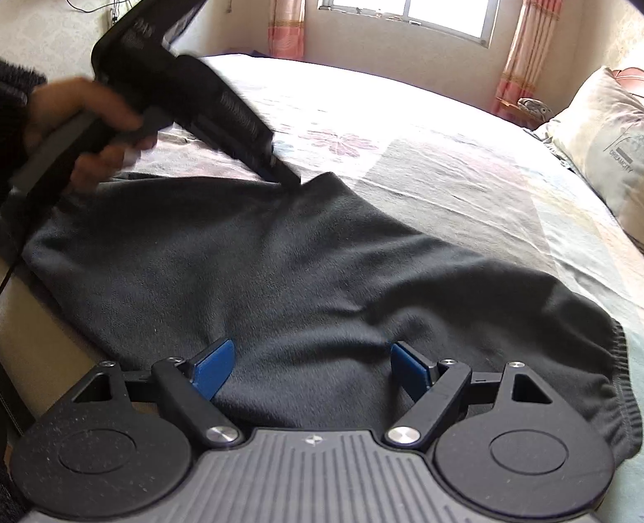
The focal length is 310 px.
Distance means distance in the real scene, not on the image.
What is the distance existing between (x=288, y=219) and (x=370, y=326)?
0.10 m

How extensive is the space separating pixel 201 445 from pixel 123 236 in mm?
194

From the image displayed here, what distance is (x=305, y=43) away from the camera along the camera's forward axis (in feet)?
7.17

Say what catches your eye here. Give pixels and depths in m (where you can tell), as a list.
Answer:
- dark grey fleece garment [307,271]: 0.201 m
- flowered bedsheet [428,155]: 0.436 m
- window [411,10]

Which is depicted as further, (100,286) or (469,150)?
(469,150)

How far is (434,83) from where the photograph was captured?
2027 mm

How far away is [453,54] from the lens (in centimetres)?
184.4

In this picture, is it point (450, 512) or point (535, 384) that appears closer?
point (450, 512)

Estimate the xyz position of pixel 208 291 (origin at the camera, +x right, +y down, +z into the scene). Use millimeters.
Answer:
(-69, 18, 178)

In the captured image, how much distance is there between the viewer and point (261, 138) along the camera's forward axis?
0.19m

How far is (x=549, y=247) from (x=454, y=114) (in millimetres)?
689

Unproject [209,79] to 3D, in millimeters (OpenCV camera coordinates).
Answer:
(-64, -106, 147)

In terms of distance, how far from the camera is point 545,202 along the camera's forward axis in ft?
1.33

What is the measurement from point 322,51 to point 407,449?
9.218 ft

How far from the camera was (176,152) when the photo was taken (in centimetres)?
33.9

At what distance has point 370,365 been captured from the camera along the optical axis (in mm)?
157

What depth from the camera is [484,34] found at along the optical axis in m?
1.67

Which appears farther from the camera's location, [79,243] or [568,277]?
[568,277]
